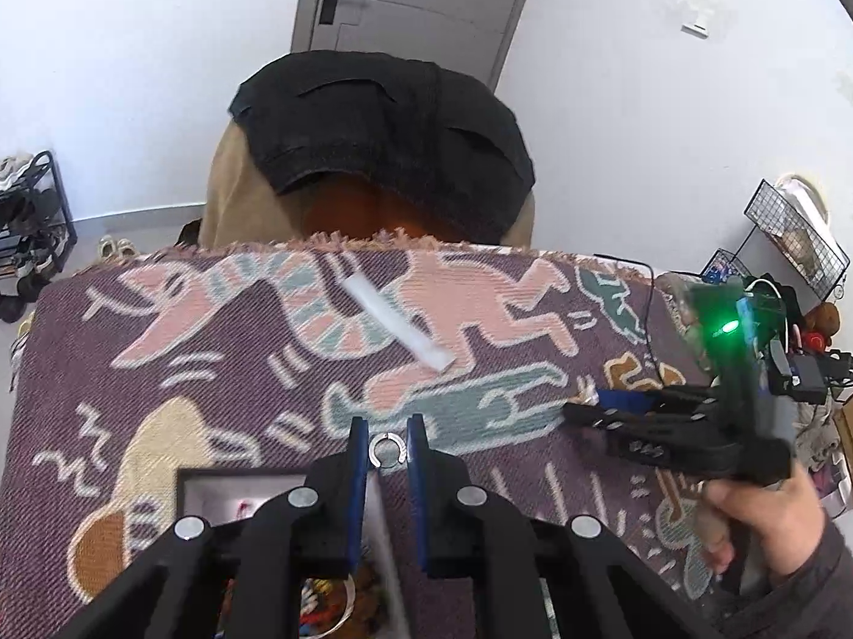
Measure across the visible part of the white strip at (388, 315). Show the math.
Physical size ~ 11.8 cm
Edge pixels: (346, 278), (447, 367)
Size in pixels = sqrt((447 - 346)**2 + (367 - 278)**2) = 135 px
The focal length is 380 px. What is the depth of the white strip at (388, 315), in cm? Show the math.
Depth = focal length * physical size / size in pixels = 380 * 11.8 / 135 = 33.2 cm
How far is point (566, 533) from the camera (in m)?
0.065
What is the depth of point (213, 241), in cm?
45.3
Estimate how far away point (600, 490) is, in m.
0.253
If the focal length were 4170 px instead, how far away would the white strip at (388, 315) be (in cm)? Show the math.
Depth = focal length * physical size / size in pixels = 4170 * 11.8 / 135 = 364.5 cm
